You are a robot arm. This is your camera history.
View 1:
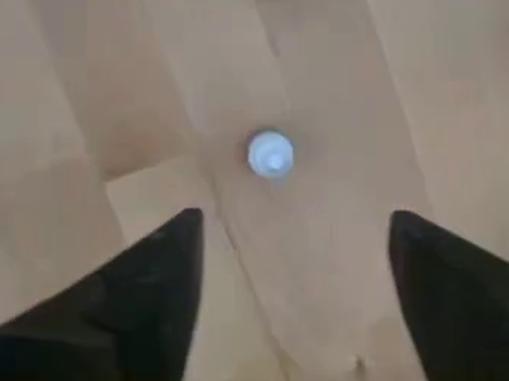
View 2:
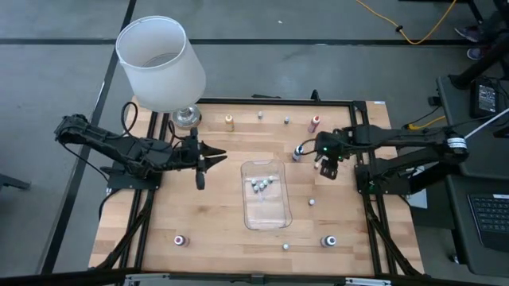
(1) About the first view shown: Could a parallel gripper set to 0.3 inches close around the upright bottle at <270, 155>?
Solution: No.
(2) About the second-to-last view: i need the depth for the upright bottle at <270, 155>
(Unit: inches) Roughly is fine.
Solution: About 8 inches.
